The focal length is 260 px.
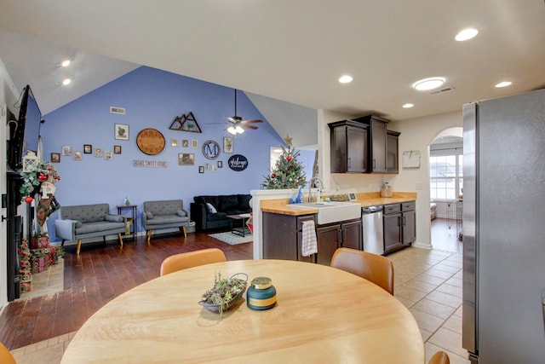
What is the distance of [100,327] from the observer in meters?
0.92

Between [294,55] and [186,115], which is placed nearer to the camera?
[294,55]

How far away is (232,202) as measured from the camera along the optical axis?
23.3ft

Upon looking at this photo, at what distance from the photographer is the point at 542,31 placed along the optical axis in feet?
6.71

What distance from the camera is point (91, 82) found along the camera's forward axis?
192 inches

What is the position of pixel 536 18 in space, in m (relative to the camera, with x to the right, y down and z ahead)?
(1.88, -1.17, 1.87)

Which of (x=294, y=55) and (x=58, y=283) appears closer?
(x=294, y=55)

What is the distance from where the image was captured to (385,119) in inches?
187

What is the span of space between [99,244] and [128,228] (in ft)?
1.91

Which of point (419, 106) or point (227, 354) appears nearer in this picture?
point (227, 354)

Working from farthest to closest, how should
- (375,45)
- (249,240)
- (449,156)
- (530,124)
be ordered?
(449,156)
(249,240)
(375,45)
(530,124)

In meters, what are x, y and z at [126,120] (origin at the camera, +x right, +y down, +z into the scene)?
(-3.21, -1.35, 5.77)

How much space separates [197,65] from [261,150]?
17.9 feet

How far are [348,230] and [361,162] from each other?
1426 millimetres

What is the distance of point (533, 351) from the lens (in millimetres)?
1337

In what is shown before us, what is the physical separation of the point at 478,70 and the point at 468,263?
2.31m

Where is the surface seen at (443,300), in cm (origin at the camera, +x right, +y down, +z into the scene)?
(178, 124, 274)

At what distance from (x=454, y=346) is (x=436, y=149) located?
784 centimetres

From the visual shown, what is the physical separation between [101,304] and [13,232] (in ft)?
3.83

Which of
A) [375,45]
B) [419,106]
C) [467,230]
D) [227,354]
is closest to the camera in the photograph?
[227,354]

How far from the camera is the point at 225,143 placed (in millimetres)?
7254

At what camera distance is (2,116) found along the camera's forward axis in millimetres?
2465

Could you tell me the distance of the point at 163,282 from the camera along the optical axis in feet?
4.37
